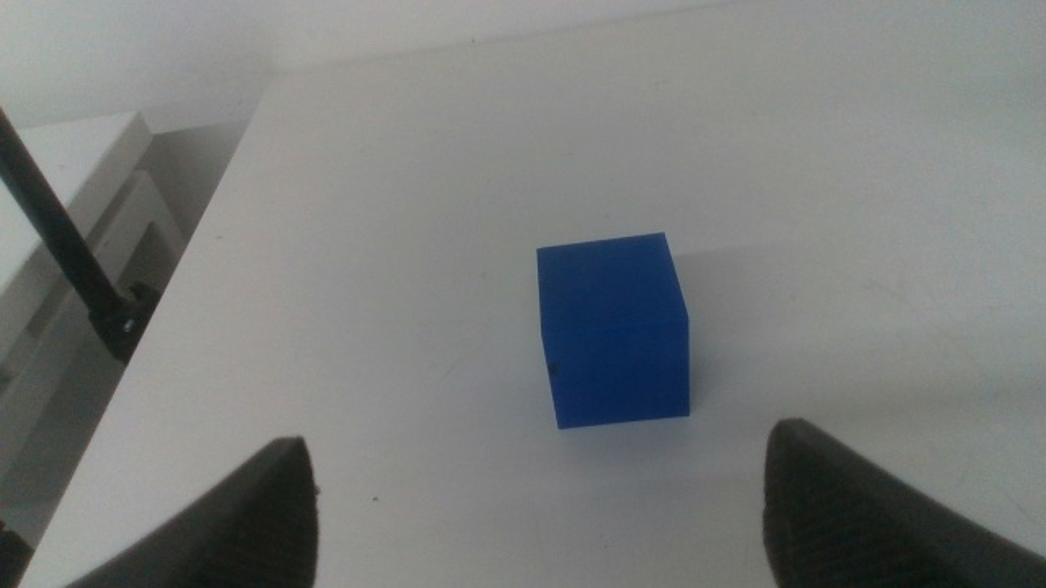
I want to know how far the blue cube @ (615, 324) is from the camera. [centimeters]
Approximately 23.2cm.
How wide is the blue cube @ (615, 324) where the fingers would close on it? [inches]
Approximately 1.8in.
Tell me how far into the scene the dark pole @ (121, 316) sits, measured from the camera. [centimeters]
Approximately 44.3cm.
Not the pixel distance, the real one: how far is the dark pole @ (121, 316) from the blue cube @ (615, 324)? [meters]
Approximately 0.340m.
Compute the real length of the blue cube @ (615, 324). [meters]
Approximately 0.064m.
